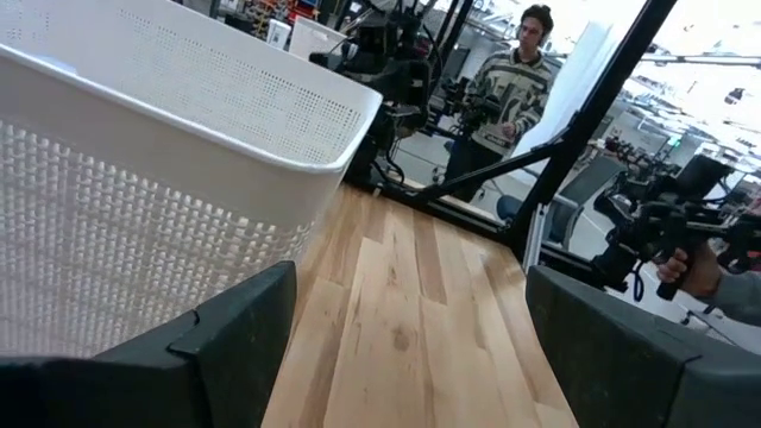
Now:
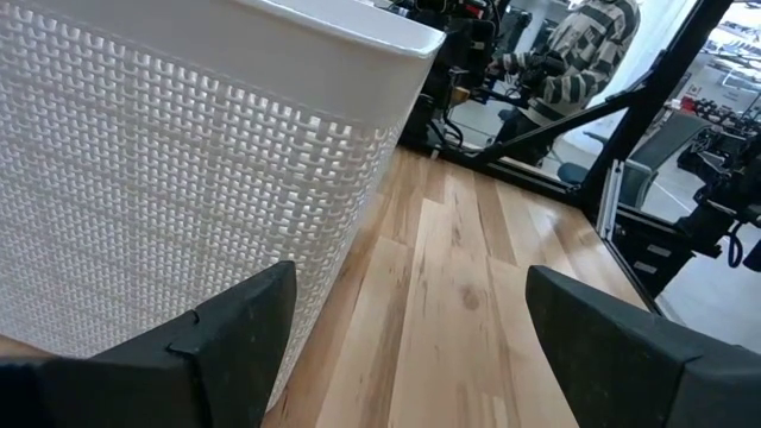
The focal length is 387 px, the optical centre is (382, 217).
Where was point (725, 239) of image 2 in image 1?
[631, 276]
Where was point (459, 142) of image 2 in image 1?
[401, 179]
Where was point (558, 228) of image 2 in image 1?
[488, 267]
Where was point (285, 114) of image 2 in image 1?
[218, 213]
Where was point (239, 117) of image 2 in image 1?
[176, 212]
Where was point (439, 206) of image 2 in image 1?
[377, 245]
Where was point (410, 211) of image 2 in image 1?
[349, 251]
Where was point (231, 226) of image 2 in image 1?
[164, 300]
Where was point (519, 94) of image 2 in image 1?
[461, 131]
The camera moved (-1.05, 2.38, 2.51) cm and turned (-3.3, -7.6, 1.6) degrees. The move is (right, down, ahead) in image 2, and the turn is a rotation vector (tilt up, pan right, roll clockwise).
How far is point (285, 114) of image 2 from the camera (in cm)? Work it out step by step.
In image 1: (218, 213)
Lens distortion: small
With the camera's turn undone = (218, 213) rotated by (3.3, 7.6, -1.6) degrees = (275, 195)
Parallax in y = 195 - 114 = 81 px
Pixels from centre = 195 - 217 = -22 px
Depth = (focal length * move down - pixels from centre * move ahead) / parallax = (387 * 2.38 - (-22) * 2.51) / 81 = (921.06 - (-55.22)) / 81 = 976.28 / 81 = 12.1 cm
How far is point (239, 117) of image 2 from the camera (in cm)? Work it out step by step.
In image 1: (176, 212)
Lens distortion: small
With the camera's turn undone = (176, 212) rotated by (3.3, 7.6, -1.6) degrees = (237, 195)
Parallax in y = 195 - 117 = 78 px
Pixels from centre = 195 - 217 = -22 px
Depth = (focal length * move down - pixels from centre * move ahead) / parallax = (387 * 2.38 - (-22) * 2.51) / 78 = (921.06 - (-55.22)) / 78 = 976.28 / 78 = 12.5 cm
